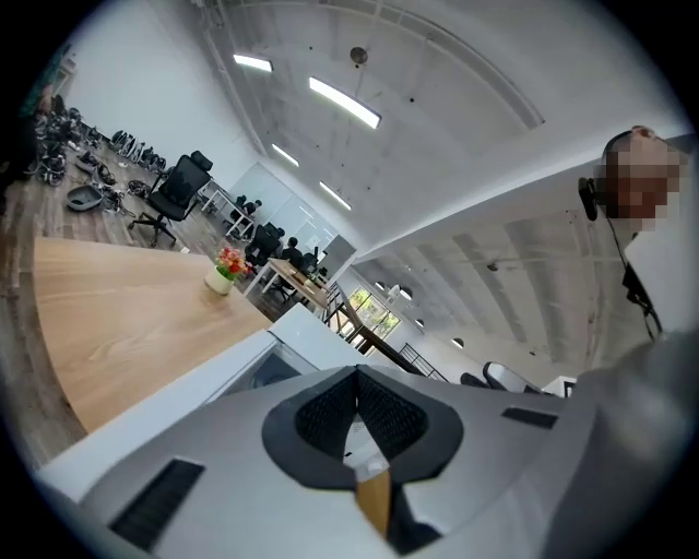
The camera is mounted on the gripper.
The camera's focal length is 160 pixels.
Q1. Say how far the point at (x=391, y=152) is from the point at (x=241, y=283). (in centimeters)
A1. Approximately 367.2 centimeters

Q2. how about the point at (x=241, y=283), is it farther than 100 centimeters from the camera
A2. Yes

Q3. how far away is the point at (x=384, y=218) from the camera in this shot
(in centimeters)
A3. Approximately 491.5 centimeters

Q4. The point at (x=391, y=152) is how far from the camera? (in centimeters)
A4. Approximately 269.1 centimeters

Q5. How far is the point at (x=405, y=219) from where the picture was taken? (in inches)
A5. Approximately 165.2 inches

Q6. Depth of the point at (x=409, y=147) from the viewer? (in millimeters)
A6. Approximately 2345 millimeters

